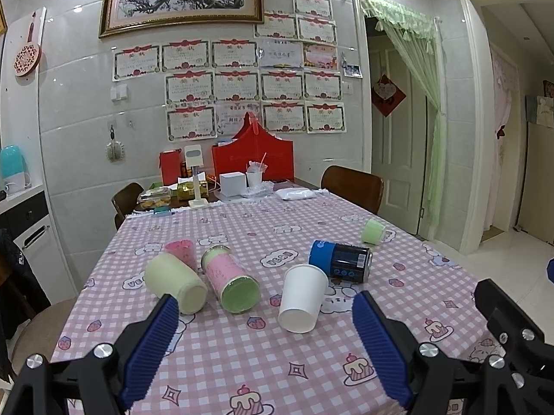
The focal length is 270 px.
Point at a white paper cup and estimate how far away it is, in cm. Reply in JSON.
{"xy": [305, 283], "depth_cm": 37.5}
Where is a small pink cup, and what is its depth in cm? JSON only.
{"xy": [181, 249], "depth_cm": 48.9}
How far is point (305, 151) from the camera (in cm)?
157.8
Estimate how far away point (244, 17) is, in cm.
117.4
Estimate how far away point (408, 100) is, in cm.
198.1
